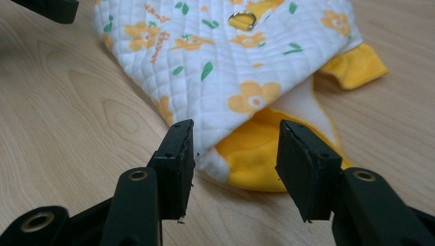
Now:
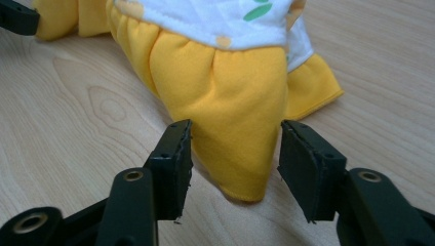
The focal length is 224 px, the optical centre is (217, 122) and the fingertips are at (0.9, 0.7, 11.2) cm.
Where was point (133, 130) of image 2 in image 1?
[146, 143]
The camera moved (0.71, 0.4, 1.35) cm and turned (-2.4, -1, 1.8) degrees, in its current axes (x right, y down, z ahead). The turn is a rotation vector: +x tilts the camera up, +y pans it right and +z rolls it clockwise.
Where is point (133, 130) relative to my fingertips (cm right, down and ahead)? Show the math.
Match in image 1: (146, 143)
Lens distortion: small
With the camera's turn undone = (146, 143) rotated by (2.4, 1, -1.8) degrees = (151, 136)
Parallax in x = 151 - 133 = 18 px
Pixels from centre = 151 - 217 = -66 px
Depth = (focal length * move right - pixels from centre * move ahead) / parallax = (224 * 0.71 - (-66) * 1.35) / 18 = (159.04 - (-89.1)) / 18 = 248.14 / 18 = 13.8 cm
Right of the camera = (x - centre x) * depth / focal length = (133 - 217) * 13.8 / 224 = -5.2 cm
Down from the camera = (y - centre y) * depth / focal length = (130 - 122) * 13.8 / 224 = 0.5 cm
From the fingertips = (right, down, depth) - fingertips = (-5.2, 0.5, 13.8) - (0.9, 0.7, 11.2) = (-6.1, -0.2, 2.6) cm
Between the fingers? no
